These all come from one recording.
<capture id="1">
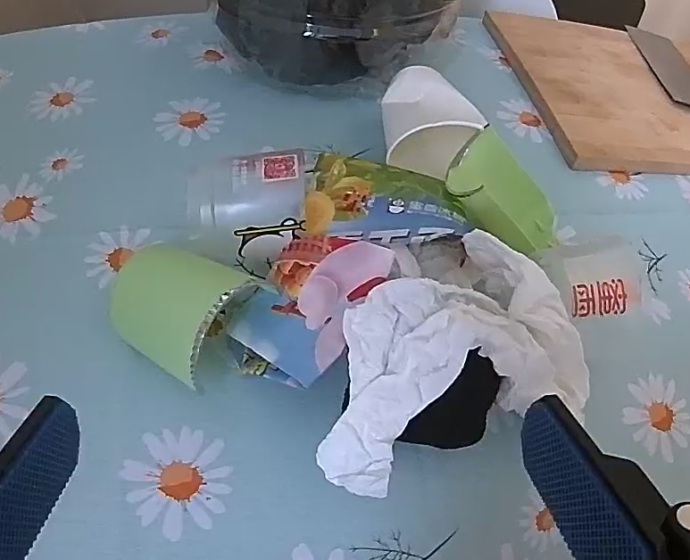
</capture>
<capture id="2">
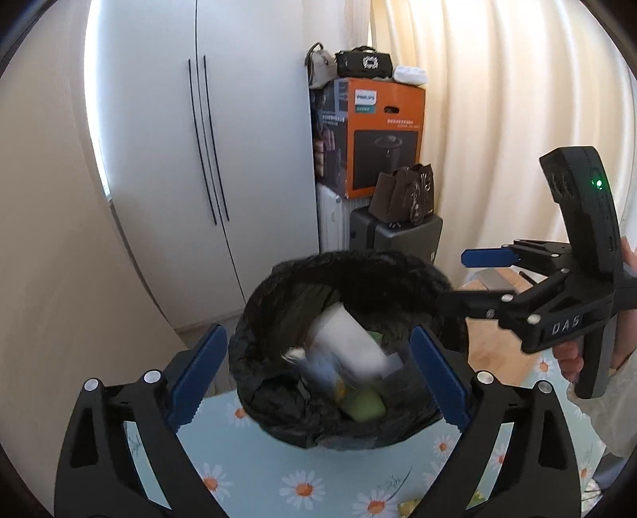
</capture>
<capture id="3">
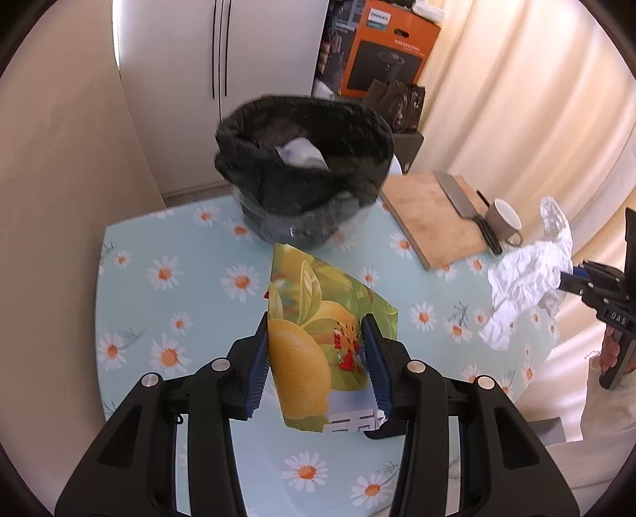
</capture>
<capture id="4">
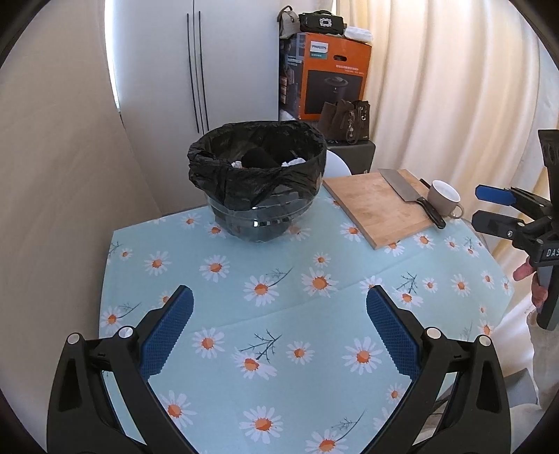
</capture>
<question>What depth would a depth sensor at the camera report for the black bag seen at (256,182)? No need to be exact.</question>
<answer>The camera is 30 centimeters from the black bag seen at (256,182).</answer>
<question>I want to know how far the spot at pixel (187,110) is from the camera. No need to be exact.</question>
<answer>Its depth is about 106 centimeters.</answer>
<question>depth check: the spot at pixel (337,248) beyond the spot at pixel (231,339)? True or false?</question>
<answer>true</answer>
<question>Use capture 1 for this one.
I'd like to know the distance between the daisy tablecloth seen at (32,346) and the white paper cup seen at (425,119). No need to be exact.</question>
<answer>My estimate is 30 centimeters.</answer>
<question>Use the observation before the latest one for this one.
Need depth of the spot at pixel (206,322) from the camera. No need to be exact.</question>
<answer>I'd say 31 centimeters.</answer>
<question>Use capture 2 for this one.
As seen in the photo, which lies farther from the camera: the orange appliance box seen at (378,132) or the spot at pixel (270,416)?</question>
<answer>The more distant is the orange appliance box seen at (378,132).</answer>
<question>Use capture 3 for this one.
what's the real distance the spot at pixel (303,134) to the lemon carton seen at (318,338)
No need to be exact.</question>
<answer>approx 42 centimeters</answer>
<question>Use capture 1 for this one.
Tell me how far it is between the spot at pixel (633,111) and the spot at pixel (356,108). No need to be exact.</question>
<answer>Best guess: 29 centimeters.</answer>
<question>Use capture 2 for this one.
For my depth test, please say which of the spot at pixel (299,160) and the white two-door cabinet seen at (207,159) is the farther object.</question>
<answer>The spot at pixel (299,160) sits farther back.</answer>
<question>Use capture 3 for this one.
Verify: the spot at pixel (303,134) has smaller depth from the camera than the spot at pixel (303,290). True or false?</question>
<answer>false</answer>
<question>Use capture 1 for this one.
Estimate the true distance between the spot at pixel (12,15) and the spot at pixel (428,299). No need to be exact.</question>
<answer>Around 74 centimeters, point to point.</answer>
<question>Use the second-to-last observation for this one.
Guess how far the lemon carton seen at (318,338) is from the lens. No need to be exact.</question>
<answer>The lemon carton seen at (318,338) sits about 10 centimeters away.</answer>
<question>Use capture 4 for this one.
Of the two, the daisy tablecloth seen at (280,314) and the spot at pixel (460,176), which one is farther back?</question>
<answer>My answer is the spot at pixel (460,176).</answer>
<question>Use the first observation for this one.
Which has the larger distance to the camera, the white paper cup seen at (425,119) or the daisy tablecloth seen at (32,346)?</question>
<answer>The more distant is the white paper cup.</answer>
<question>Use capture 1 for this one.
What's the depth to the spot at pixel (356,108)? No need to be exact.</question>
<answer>Looks like 46 centimeters.</answer>
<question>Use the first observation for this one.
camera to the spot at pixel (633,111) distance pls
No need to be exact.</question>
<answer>Around 49 centimeters.</answer>
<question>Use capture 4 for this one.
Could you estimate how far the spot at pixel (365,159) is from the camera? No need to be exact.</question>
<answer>Depth: 114 centimeters.</answer>
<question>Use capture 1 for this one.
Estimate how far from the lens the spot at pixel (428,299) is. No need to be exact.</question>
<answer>Around 27 centimeters.</answer>
